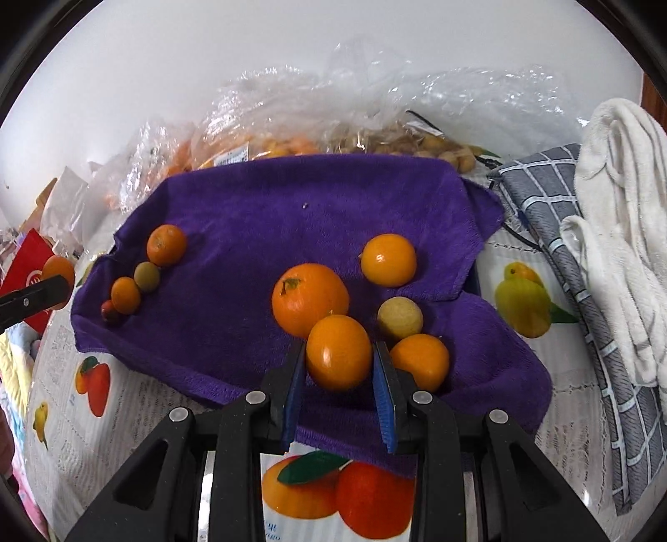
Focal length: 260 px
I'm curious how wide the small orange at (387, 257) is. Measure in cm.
About 3.3cm.
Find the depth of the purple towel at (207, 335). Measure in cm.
About 15.9cm.
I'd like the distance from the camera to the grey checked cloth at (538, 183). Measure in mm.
About 161mm.
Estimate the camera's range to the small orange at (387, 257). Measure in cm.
About 14.5cm.
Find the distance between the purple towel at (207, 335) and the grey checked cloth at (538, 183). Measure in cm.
About 29.3cm.
